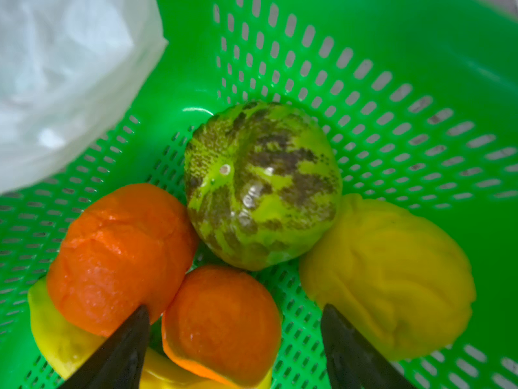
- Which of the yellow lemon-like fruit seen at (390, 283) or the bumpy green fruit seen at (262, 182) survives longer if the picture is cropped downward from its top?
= the yellow lemon-like fruit
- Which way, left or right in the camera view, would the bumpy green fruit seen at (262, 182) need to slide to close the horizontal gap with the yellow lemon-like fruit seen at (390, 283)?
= right
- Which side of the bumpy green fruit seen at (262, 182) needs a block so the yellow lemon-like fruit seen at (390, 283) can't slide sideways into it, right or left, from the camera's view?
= right
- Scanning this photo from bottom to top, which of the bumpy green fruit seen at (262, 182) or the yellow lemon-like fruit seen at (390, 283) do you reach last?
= the bumpy green fruit
